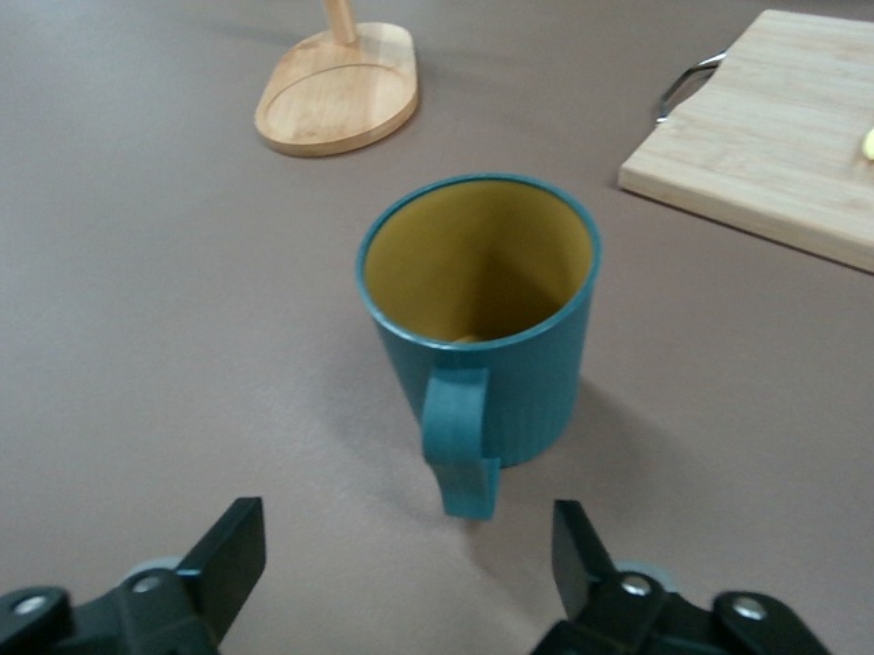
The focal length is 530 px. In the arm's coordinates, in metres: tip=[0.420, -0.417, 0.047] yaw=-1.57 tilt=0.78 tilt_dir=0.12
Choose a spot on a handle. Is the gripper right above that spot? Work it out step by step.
Handle: pixel (454, 412)
Where the gripper would land: (434, 580)
Error right in the image ≈ 0.018 m
Error up in the image ≈ 0.026 m
Image right, in the arm's axes = (cos(yaw), sin(yaw)) = (cos(-1.57), sin(-1.57)) = (0.001, -1.000)
Image up, in the arm's axes = (-sin(yaw), cos(yaw)) = (1.000, 0.001)
Move = error right × image right + error up × image up = 0.018 × (0.001, -1.000) + 0.026 × (1.000, 0.001) = (0.026, -0.018) m
New position = tip + move = (0.420, -0.417) + (0.026, -0.018) = (0.446, -0.435) m
Length of the move = √(0.026² + (-0.018)²) = 0.032 m
Lined up (within 0.02 m)? 0.032 ≥ 0.02, so no
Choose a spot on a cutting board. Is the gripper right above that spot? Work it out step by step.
Cutting board: pixel (759, 156)
Where the gripper would land: (434, 580)
Error right in the image ≈ 0.200 m
Error up in the image ≈ 0.220 m
Image right, in the arm's axes = (cos(yaw), sin(yaw)) = (cos(-1.57), sin(-1.57)) = (0.001, -1.000)
Image up, in the arm's axes = (-sin(yaw), cos(yaw)) = (1.000, 0.001)
Move = error right × image right + error up × image up = 0.200 × (0.001, -1.000) + 0.220 × (1.000, 0.001) = (0.220, -0.200) m
New position = tip + move = (0.420, -0.417) + (0.220, -0.200) = (0.640, -0.617) m
Length of the move = √(0.220² + (-0.200)²) = 0.297 m
Lined up (within 0.02 m)? 0.297 ≥ 0.02, so no
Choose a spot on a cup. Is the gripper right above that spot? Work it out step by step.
Cup: pixel (478, 266)
Where the gripper would land: (434, 580)
Error right in the image ≈ 0.029 m
Error up in the image ≈ 0.118 m
Image right, in the arm's axes = (cos(yaw), sin(yaw)) = (cos(-1.57), sin(-1.57)) = (0.001, -1.000)
Image up, in the arm's axes = (-sin(yaw), cos(yaw)) = (1.000, 0.001)
Move = error right × image right + error up × image up = 0.029 × (0.001, -1.000) + 0.118 × (1.000, 0.001) = (0.118, -0.029) m
New position = tip + move = (0.420, -0.417) + (0.118, -0.029) = (0.538, -0.446) m
Length of the move = √(0.118² + (-0.029)²) = 0.122 m
Lined up (within 0.02 m)? 0.122 ≥ 0.02, so no
